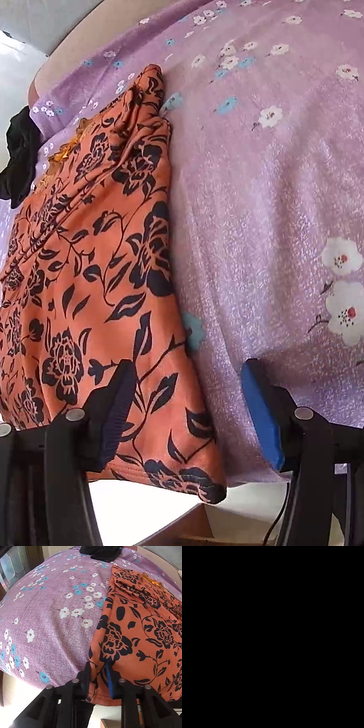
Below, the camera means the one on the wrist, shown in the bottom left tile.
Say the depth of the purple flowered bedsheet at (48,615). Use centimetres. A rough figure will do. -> I'd say 15cm.
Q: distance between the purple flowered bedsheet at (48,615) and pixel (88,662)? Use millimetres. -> That's roughly 118mm.
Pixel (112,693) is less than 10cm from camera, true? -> yes
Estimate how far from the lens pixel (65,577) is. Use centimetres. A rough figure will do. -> 23cm or so.
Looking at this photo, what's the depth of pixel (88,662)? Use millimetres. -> Somewhere near 110mm.
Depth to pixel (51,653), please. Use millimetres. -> 125mm or so.
